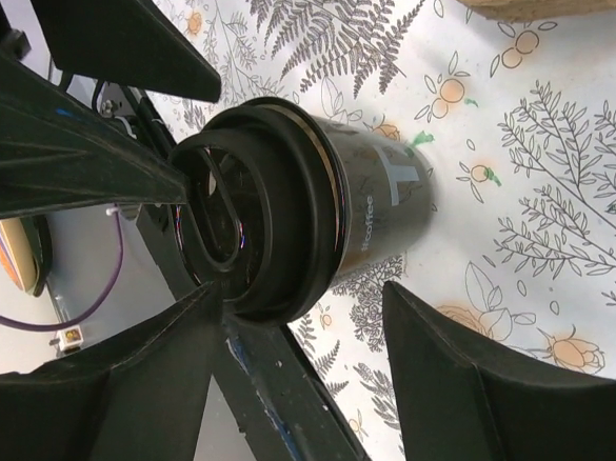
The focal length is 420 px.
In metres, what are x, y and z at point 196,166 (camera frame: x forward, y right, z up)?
(0.166, -0.045, 0.025)

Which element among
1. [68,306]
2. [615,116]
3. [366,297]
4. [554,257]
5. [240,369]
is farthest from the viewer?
[68,306]

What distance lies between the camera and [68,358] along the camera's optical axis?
80mm

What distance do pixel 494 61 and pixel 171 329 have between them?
0.591 ft

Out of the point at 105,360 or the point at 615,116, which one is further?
the point at 615,116

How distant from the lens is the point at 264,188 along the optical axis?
0.138m

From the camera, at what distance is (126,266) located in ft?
1.713

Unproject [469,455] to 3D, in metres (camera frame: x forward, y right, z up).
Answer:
(0.072, 0.029, -0.040)

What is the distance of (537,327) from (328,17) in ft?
0.683

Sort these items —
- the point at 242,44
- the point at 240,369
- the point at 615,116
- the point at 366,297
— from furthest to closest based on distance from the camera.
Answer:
the point at 240,369
the point at 242,44
the point at 366,297
the point at 615,116

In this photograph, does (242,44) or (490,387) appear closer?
(490,387)

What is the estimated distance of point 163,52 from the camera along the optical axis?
17.5 centimetres

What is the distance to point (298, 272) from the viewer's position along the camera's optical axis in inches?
5.71

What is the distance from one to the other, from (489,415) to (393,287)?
0.248ft

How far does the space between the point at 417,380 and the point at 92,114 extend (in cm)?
12.5

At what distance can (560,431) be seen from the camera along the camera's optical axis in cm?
5.1

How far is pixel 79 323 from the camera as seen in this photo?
2.305 ft

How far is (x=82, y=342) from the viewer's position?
70.2cm

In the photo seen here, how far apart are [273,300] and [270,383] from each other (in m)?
0.217

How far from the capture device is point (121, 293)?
0.548 m

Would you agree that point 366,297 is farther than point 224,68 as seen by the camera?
No

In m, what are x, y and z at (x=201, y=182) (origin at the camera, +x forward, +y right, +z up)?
(0.168, -0.043, 0.019)

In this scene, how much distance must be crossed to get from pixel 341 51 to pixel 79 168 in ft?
0.558
